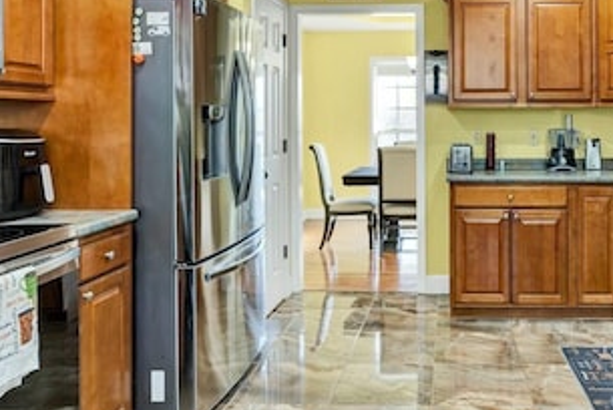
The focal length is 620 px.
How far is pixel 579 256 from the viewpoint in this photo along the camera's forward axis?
3757 mm

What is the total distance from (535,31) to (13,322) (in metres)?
3.41

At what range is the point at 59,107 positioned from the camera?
277cm

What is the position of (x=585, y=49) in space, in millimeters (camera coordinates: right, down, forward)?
(1913, -1064, 3886)

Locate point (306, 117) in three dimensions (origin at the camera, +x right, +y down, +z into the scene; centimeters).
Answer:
(3, -120, 844)

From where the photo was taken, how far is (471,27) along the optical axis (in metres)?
4.06

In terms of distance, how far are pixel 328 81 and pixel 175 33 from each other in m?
5.83

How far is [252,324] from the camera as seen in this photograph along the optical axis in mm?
3336

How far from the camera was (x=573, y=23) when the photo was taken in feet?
12.7

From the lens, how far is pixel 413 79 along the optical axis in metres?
8.03

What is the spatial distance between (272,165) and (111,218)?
1980 mm

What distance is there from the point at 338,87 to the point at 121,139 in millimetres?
5856

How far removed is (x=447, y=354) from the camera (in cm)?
346

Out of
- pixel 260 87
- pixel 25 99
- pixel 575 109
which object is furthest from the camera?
pixel 575 109

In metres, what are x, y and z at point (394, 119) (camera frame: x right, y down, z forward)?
(1.20, -1.16, 8.21)

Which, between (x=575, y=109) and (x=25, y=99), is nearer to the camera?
(x=25, y=99)

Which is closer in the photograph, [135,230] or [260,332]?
[135,230]

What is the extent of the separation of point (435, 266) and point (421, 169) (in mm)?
738

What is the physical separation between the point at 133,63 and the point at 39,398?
1267 mm

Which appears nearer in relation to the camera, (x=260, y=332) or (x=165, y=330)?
(x=165, y=330)

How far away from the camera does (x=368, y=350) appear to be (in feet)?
11.8

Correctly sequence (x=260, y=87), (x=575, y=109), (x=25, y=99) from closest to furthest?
(x=25, y=99) < (x=260, y=87) < (x=575, y=109)

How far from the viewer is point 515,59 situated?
13.2ft
